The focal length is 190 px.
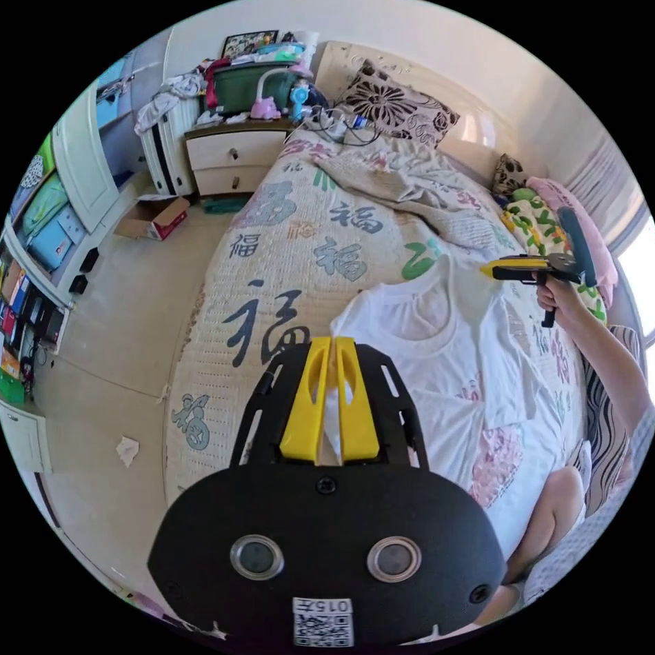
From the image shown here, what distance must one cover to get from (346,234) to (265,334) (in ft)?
0.776

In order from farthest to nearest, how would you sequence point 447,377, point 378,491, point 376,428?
point 447,377
point 376,428
point 378,491

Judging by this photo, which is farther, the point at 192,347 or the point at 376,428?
the point at 192,347

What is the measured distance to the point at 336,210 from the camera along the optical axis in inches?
14.59

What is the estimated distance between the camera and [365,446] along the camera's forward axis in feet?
0.195

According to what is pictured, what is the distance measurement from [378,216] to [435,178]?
54.2 cm

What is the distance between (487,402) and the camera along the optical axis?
0.240m

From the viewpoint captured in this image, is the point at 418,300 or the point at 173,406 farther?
the point at 418,300

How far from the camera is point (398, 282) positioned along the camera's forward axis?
30.6 cm

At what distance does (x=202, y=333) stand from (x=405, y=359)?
0.281 meters

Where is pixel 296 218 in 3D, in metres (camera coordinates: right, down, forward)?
(-0.060, -0.208, 0.336)

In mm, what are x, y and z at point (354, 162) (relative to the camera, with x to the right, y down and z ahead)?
(72, -468, 428)

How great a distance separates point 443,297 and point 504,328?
176 millimetres

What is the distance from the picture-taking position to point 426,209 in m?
0.368

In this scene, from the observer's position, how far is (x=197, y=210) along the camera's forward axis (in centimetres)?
92.3

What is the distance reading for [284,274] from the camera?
279mm

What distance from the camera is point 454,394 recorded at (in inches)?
9.25

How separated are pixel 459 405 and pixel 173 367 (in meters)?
0.890

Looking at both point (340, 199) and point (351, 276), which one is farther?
point (340, 199)

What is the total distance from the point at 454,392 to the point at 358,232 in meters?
0.323

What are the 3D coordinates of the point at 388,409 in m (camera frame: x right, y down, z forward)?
(0.025, 0.033, 0.072)

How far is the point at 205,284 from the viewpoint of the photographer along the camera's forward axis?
269 millimetres

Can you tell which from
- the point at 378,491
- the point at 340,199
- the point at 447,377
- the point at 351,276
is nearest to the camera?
the point at 378,491
